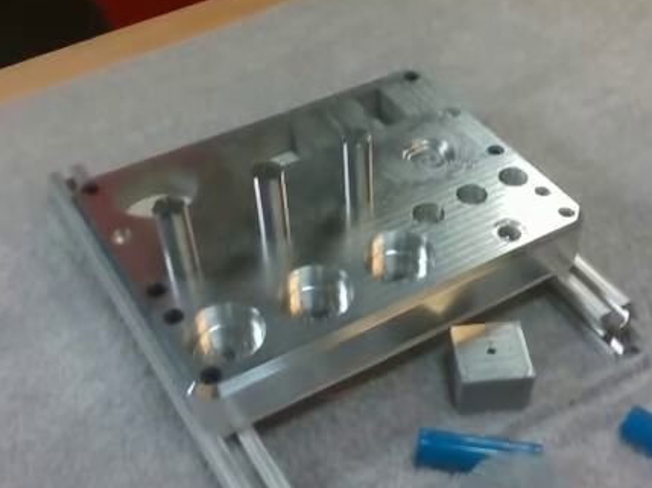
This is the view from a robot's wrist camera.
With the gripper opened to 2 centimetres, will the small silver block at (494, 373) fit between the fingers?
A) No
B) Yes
A
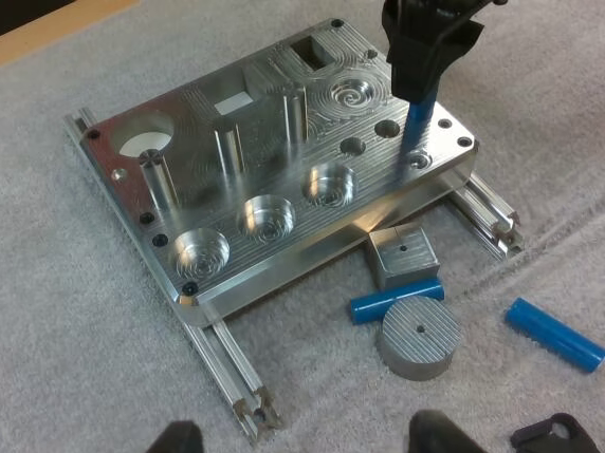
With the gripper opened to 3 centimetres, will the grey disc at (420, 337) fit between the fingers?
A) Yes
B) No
B
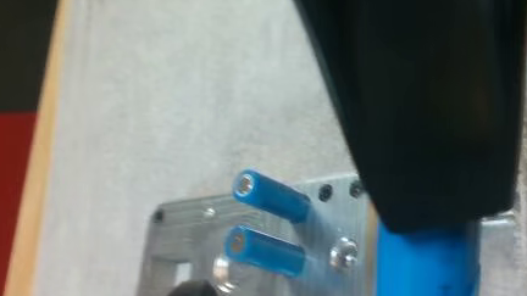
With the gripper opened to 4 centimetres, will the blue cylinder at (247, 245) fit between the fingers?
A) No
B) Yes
B
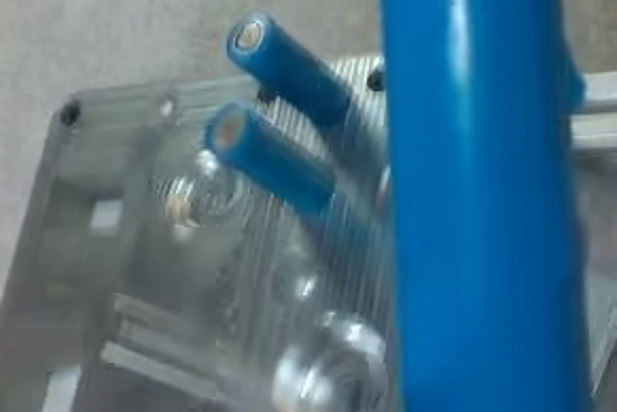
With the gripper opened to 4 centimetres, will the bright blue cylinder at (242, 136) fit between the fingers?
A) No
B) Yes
B
